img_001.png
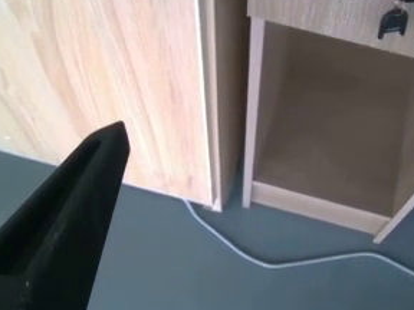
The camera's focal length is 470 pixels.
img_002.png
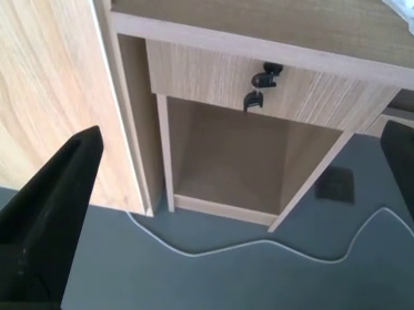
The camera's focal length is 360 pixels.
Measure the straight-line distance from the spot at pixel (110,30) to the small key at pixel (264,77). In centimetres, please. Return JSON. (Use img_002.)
{"estimate_cm": 16.8}
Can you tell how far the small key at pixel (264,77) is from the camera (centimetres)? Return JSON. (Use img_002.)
{"estimate_cm": 38.9}
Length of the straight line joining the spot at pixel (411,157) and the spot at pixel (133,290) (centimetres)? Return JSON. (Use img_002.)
{"estimate_cm": 83.2}
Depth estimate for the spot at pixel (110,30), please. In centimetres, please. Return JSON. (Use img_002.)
{"estimate_cm": 36.5}
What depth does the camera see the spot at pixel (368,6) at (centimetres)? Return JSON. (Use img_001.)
{"estimate_cm": 37.7}
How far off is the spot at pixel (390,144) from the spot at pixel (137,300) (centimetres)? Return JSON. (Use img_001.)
{"estimate_cm": 53.1}
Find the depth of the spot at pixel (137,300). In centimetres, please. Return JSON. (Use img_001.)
{"estimate_cm": 82.8}
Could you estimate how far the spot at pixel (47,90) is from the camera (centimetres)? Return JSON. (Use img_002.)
{"estimate_cm": 46.1}
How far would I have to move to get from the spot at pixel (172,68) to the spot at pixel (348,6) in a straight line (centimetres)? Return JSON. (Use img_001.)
{"estimate_cm": 19.9}
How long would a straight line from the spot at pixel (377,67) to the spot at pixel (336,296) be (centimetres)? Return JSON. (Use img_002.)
{"estimate_cm": 72.1}
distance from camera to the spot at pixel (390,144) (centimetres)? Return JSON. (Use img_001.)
{"estimate_cm": 82.4}
